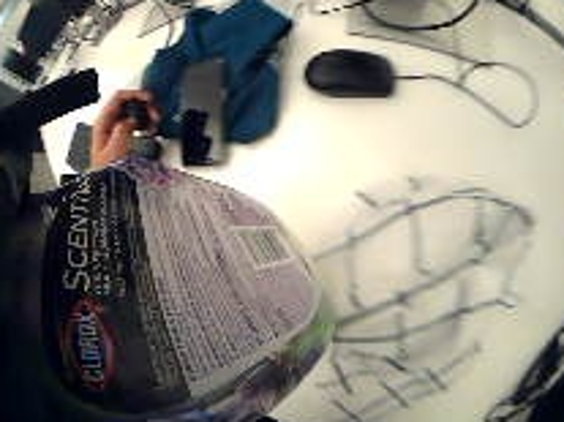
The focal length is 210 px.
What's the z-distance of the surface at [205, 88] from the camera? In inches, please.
9.7
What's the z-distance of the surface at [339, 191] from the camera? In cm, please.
22.1
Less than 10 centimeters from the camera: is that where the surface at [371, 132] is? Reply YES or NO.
NO.
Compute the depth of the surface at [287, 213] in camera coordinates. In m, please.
0.241
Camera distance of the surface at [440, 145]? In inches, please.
7.3
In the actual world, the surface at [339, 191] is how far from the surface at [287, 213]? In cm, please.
6.3
